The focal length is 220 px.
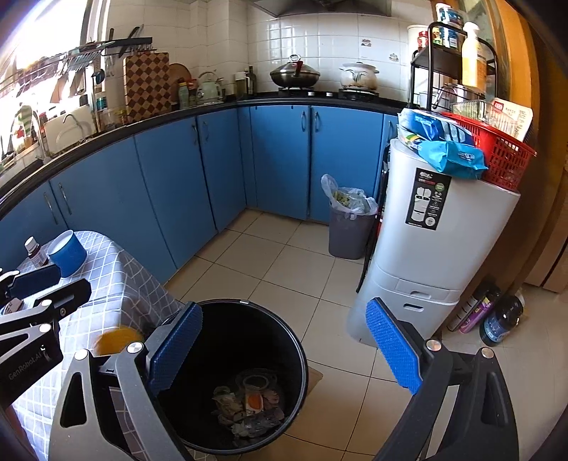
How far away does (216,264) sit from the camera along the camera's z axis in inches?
45.18

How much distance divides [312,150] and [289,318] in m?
0.870

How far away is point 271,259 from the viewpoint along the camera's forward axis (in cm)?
117.8

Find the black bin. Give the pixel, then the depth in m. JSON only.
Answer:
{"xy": [249, 303], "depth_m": 0.301}

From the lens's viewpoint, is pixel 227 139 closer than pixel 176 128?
No

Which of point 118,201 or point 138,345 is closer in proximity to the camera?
point 138,345

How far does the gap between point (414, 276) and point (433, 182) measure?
27.3cm

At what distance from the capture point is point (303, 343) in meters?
0.784

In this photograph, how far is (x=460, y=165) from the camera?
0.909ft

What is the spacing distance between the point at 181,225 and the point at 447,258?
3.598ft

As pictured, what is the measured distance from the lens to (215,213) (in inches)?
48.73

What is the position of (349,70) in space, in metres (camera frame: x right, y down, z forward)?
(0.383, -0.999, 0.947)

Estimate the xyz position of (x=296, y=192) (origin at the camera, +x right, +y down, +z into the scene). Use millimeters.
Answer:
(77, -300, 1319)

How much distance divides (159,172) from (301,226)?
0.913m

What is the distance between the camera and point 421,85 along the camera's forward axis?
88.1cm

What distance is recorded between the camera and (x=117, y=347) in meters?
0.172

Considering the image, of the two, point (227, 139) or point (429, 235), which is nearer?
point (429, 235)

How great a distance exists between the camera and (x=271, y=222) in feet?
4.779
